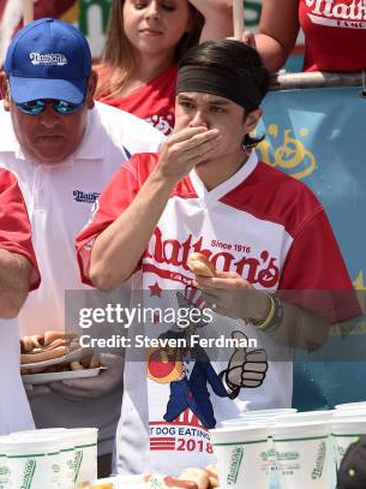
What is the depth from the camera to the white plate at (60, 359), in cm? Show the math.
Opposite edges: (22, 367), (90, 350)
Real size across the line of sight ~ 20.9 cm
Apparent size = sqrt((90 - 22)**2 + (367 - 350)**2) = 70 px
Focal length ~ 2820 px
Distance from the camera = focal length * real size / apparent size = 2820 * 20.9 / 70 = 842.0 cm
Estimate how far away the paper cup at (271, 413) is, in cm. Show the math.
Opposite edges: (239, 415), (297, 410)
Real size across the line of sight ~ 13.8 cm
Apparent size = sqrt((297 - 239)**2 + (415 - 410)**2) = 58 px
Distance from the camera = focal length * real size / apparent size = 2820 * 13.8 / 58 = 671.0 cm
